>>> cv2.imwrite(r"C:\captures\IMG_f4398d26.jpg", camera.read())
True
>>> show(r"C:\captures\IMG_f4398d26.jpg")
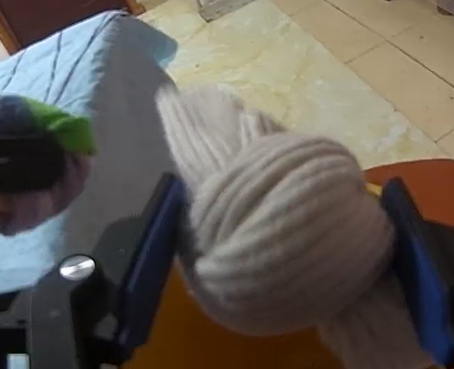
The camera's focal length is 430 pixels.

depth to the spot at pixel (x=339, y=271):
8.8 cm
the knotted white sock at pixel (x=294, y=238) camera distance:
8.6 cm
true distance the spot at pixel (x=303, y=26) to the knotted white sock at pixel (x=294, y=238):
173.5 cm
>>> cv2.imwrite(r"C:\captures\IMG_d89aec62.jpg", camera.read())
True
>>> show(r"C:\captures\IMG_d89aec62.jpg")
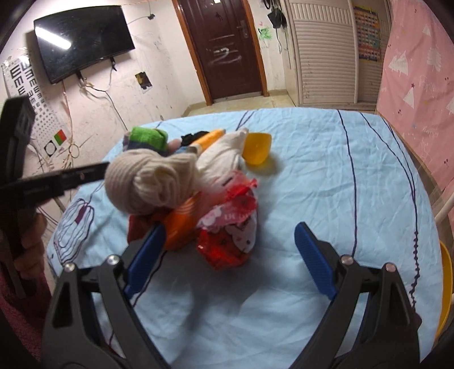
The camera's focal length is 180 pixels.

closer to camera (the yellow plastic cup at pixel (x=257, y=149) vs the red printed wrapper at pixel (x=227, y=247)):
The red printed wrapper
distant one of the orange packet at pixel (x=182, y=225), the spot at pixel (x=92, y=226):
The spot at pixel (x=92, y=226)
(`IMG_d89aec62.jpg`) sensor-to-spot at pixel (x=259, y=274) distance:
11.6 cm
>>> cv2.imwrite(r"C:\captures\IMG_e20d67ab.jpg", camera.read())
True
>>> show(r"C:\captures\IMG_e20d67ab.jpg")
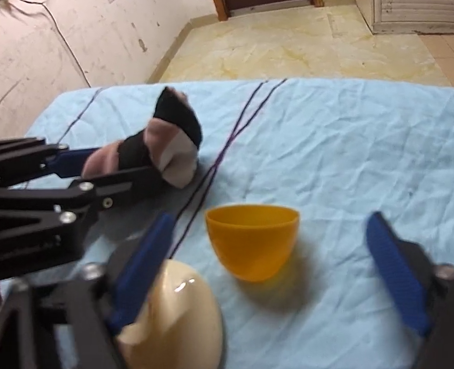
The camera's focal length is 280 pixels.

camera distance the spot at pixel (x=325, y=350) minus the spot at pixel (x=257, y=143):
-7.6 cm
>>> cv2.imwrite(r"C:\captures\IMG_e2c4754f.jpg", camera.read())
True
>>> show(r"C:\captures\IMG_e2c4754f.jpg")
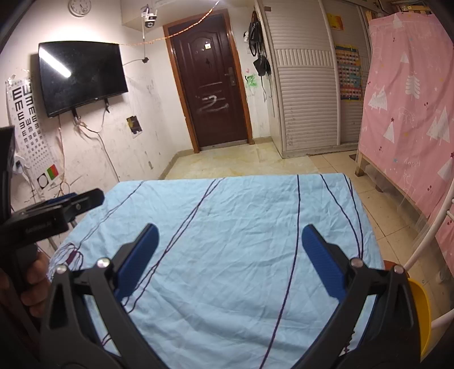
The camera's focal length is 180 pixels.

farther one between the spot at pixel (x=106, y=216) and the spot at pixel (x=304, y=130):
The spot at pixel (x=304, y=130)
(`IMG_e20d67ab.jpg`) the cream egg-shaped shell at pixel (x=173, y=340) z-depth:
11.0 cm
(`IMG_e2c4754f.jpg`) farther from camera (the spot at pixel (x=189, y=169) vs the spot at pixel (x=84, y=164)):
The spot at pixel (x=189, y=169)
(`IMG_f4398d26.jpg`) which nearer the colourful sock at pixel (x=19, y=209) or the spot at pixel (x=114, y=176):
The colourful sock at pixel (x=19, y=209)
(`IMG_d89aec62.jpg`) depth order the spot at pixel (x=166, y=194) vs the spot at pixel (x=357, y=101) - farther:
The spot at pixel (x=357, y=101)
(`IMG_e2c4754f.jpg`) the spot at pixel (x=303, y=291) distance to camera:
13.9 cm
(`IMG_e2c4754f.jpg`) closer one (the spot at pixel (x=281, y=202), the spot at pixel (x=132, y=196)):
The spot at pixel (x=281, y=202)
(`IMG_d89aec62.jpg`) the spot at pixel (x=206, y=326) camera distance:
9.2 cm
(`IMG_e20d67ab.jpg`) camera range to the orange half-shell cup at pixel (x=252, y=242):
10.8 cm
